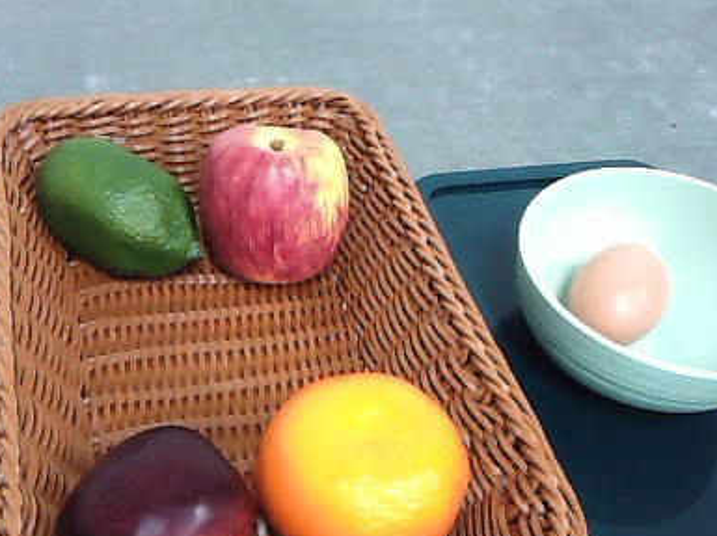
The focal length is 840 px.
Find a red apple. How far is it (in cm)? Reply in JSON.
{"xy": [272, 183], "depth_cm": 37.1}
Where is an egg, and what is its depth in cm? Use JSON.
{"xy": [621, 287], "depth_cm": 42.2}
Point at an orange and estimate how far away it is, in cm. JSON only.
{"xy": [364, 462], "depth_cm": 28.6}
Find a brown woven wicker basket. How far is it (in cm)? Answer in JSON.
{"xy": [95, 360], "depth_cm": 38.4}
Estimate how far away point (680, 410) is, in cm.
36.9
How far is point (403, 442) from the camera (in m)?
0.291
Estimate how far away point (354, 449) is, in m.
0.290
